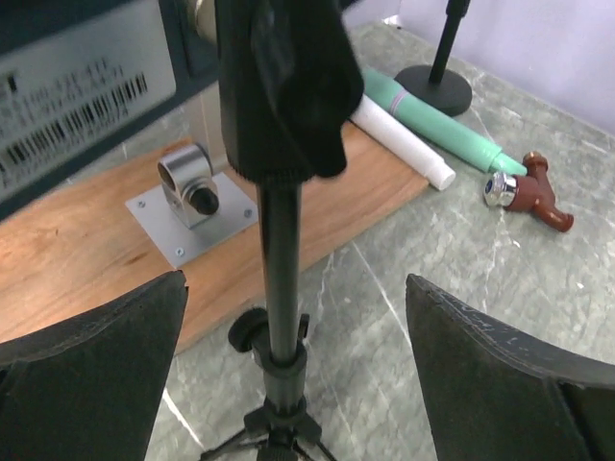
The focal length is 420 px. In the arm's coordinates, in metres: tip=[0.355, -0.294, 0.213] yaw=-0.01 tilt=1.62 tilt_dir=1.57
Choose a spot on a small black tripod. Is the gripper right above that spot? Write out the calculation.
Small black tripod: at (290, 82)
Where the gripper would land: (290, 436)
Gap right in the picture ≈ 0.000 m
Gap up in the picture ≈ -0.033 m, after correcting for the viewing angle (in raw pixels, the point is above the landing spot)
Picture right, in the arm's axes = (cos(yaw), sin(yaw)) = (cos(-0.01), sin(-0.01)) = (1.000, -0.010)
Picture up, in the arm's axes = (-sin(yaw), cos(yaw)) = (0.010, 1.000)
Move = gap right * picture right + gap up * picture up = 0.000 * (1.000, -0.010) + (-0.033) * (0.010, 1.000) = (0.000, -0.033) m
Goal = tip + move = (0.355, -0.294) + (0.000, -0.033) = (0.355, -0.327) m
Distance to move = sqrt(0.000^2 + (-0.033)^2) = 0.033 m
Lined up (within 0.02 m)? 0.033 >= 0.02, so no
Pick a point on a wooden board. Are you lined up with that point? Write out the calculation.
Wooden board: at (70, 254)
Where the gripper would land: (290, 436)
Gap right in the picture ≈ -0.203 m
Gap up in the picture ≈ 0.143 m
Picture right, in the arm's axes = (cos(yaw), sin(yaw)) = (cos(-0.01), sin(-0.01)) = (1.000, -0.010)
Picture up, in the arm's axes = (-sin(yaw), cos(yaw)) = (0.010, 1.000)
Move = gap right * picture right + gap up * picture up = -0.203 * (1.000, -0.010) + 0.143 * (0.010, 1.000) = (-0.202, 0.145) m
Goal = tip + move = (0.355, -0.294) + (-0.202, 0.145) = (0.153, -0.149) m
Distance to move = sqrt((-0.202)^2 + 0.145^2) = 0.249 m
Lined up (within 0.02 m)? 0.249 >= 0.02, so no
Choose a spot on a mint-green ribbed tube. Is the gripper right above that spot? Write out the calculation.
Mint-green ribbed tube: at (418, 115)
Where the gripper would land: (290, 436)
Gap right in the picture ≈ 0.138 m
Gap up in the picture ≈ 0.354 m
Picture right, in the arm's axes = (cos(yaw), sin(yaw)) = (cos(-0.01), sin(-0.01)) = (1.000, -0.010)
Picture up, in the arm's axes = (-sin(yaw), cos(yaw)) = (0.010, 1.000)
Move = gap right * picture right + gap up * picture up = 0.138 * (1.000, -0.010) + 0.354 * (0.010, 1.000) = (0.142, 0.353) m
Goal = tip + move = (0.355, -0.294) + (0.142, 0.353) = (0.497, 0.059) m
Distance to move = sqrt(0.142^2 + 0.353^2) = 0.380 m
Lined up (within 0.02 m)? 0.380 >= 0.02, so no
